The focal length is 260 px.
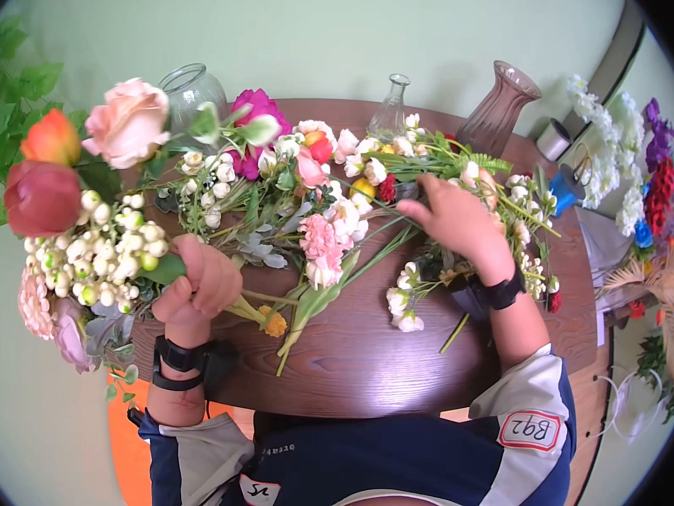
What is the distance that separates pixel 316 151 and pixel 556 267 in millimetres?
544

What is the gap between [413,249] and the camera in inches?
15.42

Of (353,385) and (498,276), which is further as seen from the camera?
(353,385)

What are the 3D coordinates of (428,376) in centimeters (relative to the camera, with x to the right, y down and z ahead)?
(13.2, 17.4, 32.1)

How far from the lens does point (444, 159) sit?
1.273ft

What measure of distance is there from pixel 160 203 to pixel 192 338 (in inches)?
11.20

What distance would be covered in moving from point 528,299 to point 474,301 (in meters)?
0.073

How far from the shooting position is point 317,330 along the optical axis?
33.7cm

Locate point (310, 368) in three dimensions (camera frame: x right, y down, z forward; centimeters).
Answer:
(-3.4, 15.4, 31.9)

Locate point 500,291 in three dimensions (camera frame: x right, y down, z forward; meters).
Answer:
(0.188, 0.045, 0.252)

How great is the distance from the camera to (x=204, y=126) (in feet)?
0.367

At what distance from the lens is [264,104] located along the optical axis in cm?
33.0

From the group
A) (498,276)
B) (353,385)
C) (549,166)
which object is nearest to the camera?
(498,276)

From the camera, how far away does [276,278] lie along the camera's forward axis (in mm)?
361

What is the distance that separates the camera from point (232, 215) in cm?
39.1

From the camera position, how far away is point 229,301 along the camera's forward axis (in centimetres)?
21.3

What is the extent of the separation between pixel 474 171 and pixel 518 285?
0.166 m

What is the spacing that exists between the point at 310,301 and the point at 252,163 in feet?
0.715

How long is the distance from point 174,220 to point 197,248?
258 mm

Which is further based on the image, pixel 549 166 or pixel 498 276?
pixel 549 166

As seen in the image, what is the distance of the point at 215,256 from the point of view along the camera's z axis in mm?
196

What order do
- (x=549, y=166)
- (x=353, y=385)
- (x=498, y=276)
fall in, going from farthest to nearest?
(x=549, y=166), (x=353, y=385), (x=498, y=276)
